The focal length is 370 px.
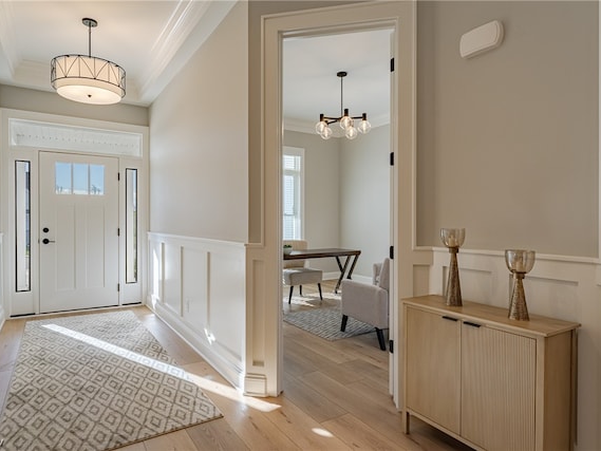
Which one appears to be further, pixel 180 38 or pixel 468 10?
pixel 180 38

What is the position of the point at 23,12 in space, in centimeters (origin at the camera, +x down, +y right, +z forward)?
(-182, -236, 304)

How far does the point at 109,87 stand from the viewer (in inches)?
118

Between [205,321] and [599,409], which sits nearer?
[599,409]

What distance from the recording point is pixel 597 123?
1.61 meters

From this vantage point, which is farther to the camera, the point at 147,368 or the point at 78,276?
the point at 78,276

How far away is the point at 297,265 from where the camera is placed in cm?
531

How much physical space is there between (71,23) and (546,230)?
158 inches

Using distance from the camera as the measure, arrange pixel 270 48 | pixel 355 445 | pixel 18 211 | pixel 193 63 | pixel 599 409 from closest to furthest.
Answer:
pixel 599 409, pixel 355 445, pixel 270 48, pixel 193 63, pixel 18 211

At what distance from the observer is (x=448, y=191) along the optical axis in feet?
7.20

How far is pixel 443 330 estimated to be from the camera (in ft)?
6.14

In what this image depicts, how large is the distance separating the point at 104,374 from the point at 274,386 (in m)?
1.34

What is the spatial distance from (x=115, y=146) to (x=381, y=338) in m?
4.31

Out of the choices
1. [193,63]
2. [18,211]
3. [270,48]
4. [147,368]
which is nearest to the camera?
[270,48]

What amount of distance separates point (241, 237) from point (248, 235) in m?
0.12

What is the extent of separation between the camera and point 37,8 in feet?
9.84

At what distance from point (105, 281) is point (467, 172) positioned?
4.61 meters

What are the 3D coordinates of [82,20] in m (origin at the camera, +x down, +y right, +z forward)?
(-1.82, -1.93, 3.19)

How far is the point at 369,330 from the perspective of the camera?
3.99 m

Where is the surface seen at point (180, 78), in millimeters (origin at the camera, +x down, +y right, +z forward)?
(-1577, -1296, 3901)

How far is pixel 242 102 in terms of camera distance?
2609mm

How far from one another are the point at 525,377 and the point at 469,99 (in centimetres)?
143

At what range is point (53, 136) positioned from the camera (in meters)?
4.67
